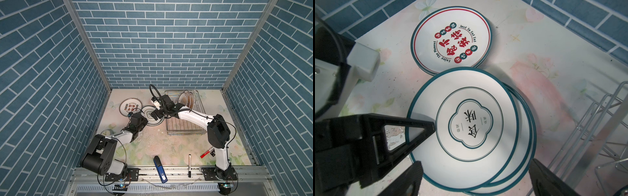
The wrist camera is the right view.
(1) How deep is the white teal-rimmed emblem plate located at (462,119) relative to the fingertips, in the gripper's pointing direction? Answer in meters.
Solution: Approx. 0.097 meters.
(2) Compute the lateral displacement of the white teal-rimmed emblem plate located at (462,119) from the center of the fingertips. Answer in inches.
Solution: Close to 0.7 inches to the left.
